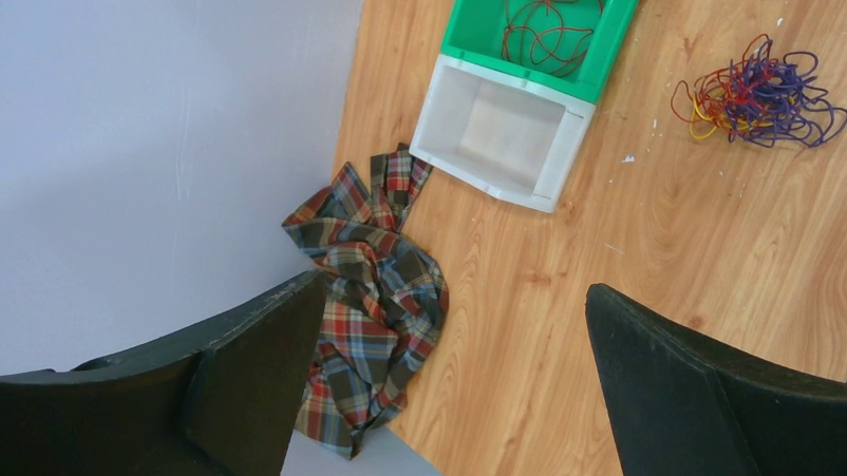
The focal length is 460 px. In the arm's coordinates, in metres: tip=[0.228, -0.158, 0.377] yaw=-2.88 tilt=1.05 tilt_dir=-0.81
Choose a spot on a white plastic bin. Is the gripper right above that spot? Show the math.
White plastic bin: pixel (502, 128)
Where the gripper would land: (705, 248)
Error right in the picture ≈ -0.224 m
Error up in the picture ≈ 0.138 m
Picture right, in the arm's axes = (cos(yaw), sin(yaw)) = (cos(-2.88), sin(-2.88)) = (-0.966, -0.259)
Picture up, in the arm's axes = (-sin(yaw), cos(yaw)) = (0.259, -0.966)
Move = error right * picture right + error up * picture up = -0.224 * (-0.966, -0.259) + 0.138 * (0.259, -0.966) = (0.252, -0.075) m
Goal = tip + move = (0.228, -0.158) + (0.252, -0.075) = (0.480, -0.233) m
Length of the move = sqrt(0.252^2 + (-0.075)^2) = 0.263 m
Lined up (within 0.02 m)? 0.263 >= 0.02, so no
